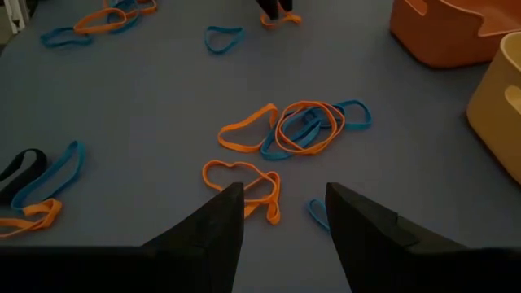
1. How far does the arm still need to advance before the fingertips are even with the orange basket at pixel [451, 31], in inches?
8.3 inches.
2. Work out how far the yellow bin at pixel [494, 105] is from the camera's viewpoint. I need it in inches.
9.2 inches.
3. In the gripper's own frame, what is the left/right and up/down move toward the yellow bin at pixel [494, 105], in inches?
Right by 7.7 inches / up by 0.4 inches.
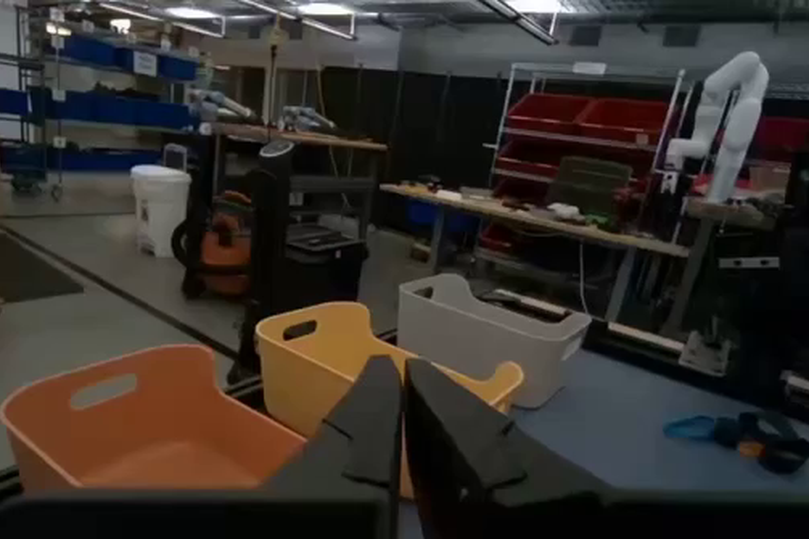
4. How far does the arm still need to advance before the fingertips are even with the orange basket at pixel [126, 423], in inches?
8.4 inches.
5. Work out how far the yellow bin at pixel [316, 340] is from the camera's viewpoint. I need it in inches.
20.1 inches.
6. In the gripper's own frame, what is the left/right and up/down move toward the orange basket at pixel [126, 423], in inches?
Left by 6.8 inches / down by 6.0 inches.
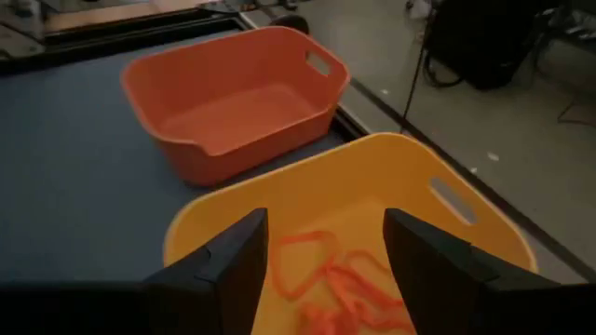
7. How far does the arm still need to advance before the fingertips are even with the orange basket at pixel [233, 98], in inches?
11.7 inches.
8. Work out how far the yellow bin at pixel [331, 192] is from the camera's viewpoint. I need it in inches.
10.2 inches.
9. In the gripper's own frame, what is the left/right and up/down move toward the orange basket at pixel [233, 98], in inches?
Left by 3.8 inches / up by 0.2 inches.
